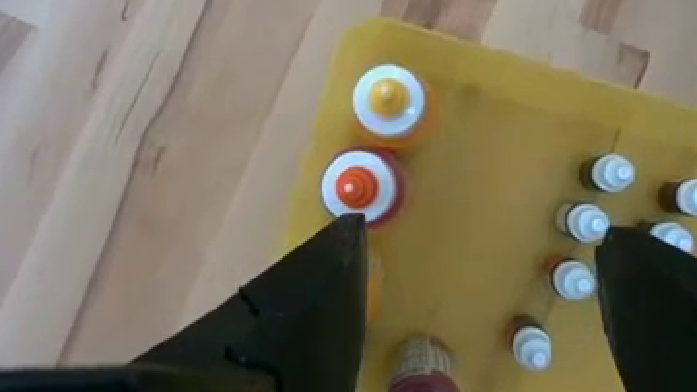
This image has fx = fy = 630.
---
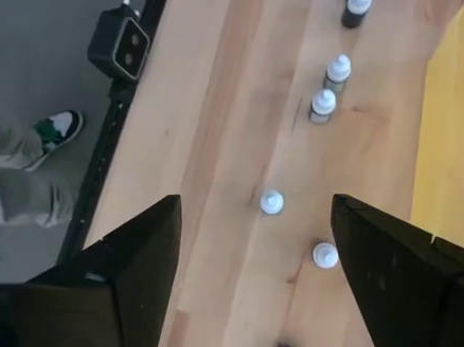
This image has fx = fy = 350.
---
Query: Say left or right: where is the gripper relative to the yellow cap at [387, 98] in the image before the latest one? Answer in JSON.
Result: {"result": "right"}
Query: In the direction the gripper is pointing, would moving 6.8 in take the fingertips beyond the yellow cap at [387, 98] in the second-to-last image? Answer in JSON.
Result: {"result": true}
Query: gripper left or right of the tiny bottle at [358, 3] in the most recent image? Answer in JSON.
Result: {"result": "left"}
